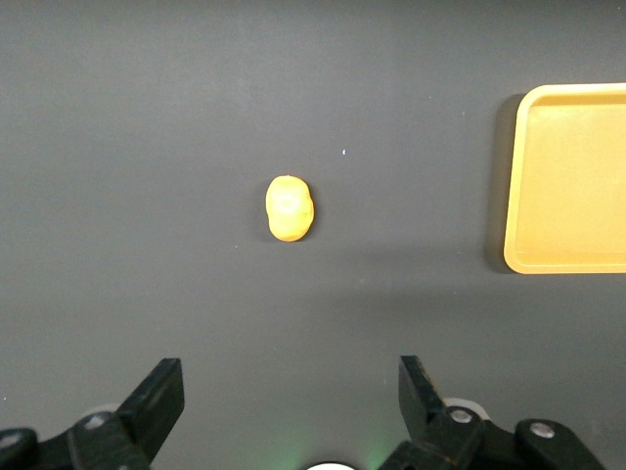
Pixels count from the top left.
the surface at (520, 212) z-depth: 22.1 inches
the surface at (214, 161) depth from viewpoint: 22.2 inches
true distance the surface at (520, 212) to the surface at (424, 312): 8.3 inches
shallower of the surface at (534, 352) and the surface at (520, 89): the surface at (520, 89)
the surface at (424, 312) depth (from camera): 23.8 inches
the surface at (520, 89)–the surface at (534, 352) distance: 16.1 inches
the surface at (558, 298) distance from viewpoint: 23.3 inches
